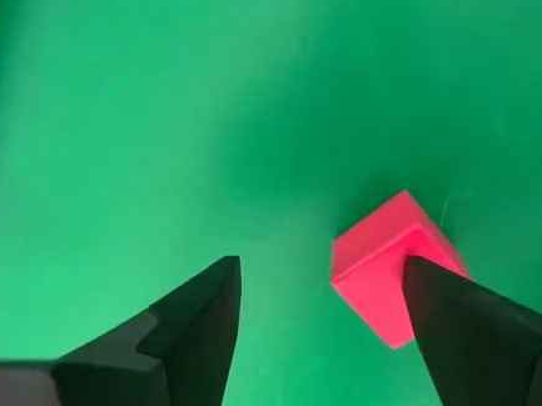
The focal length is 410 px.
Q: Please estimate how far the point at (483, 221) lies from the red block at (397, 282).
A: 1.5 inches
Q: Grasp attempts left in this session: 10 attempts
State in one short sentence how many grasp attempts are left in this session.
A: There are 10 attempts left in this session.
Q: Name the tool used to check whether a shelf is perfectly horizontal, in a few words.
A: A spirit level.
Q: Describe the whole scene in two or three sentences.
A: A pinkish-red block rests on a plain green surface. Two dark gripper fingers reach in from the bottom of the view, and the right one covers part of the block.
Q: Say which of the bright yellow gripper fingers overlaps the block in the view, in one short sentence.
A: The gripper fingers are black rather than yellow, and the right one overlaps the block.
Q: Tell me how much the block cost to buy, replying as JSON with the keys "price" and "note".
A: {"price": null, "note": "The price can't be told from the photo."}
